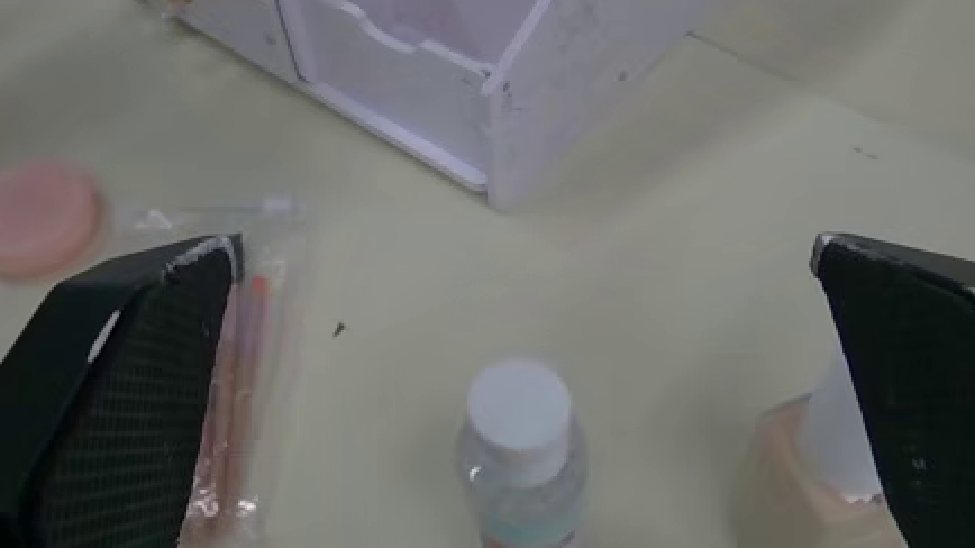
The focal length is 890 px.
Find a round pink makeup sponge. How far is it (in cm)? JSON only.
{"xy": [32, 221], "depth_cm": 36.8}
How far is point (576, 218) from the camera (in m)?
0.35
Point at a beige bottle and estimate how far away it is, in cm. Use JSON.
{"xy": [816, 531], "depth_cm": 20.8}
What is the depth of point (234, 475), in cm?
28.8
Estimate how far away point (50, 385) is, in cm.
6.5
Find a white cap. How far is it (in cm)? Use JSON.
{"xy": [522, 412], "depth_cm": 18.4}
